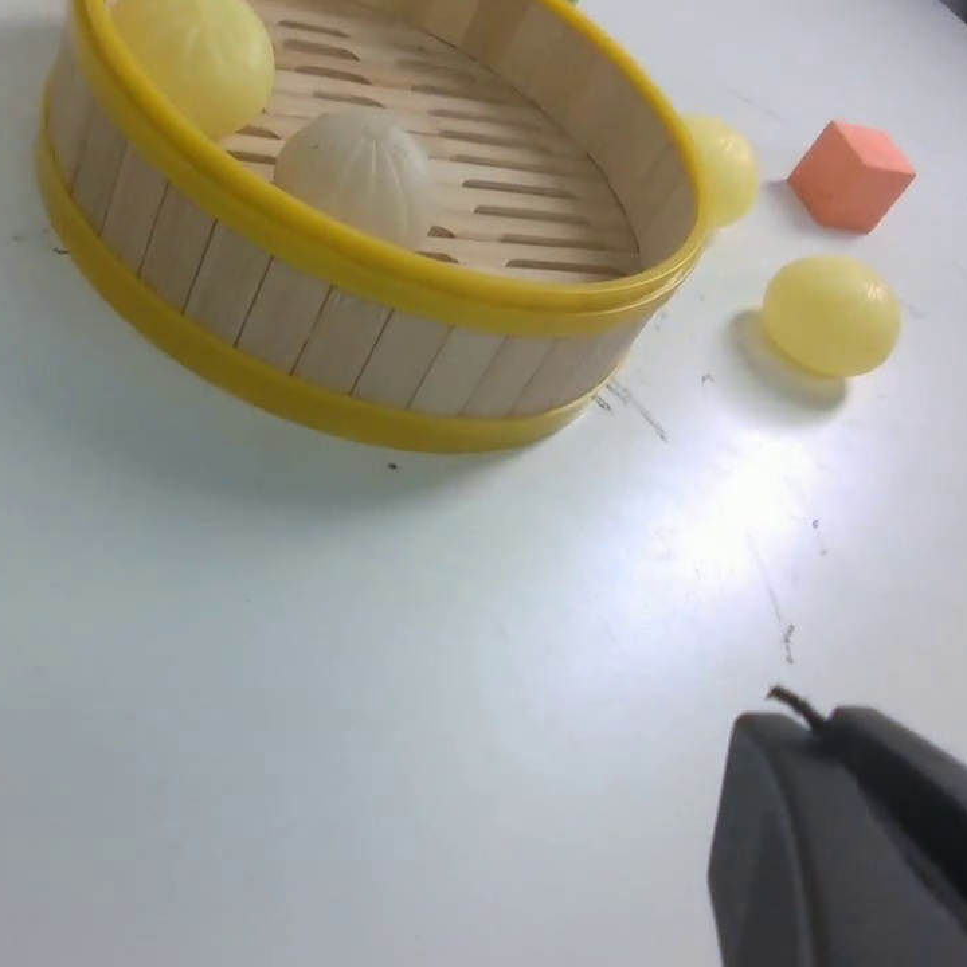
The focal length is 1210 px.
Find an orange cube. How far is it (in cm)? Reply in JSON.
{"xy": [850, 176], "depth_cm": 56.9}
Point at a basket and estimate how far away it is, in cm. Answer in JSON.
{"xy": [445, 347], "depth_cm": 35.0}
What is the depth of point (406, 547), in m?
0.354
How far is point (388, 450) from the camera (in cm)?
37.8
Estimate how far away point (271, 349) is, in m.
0.355
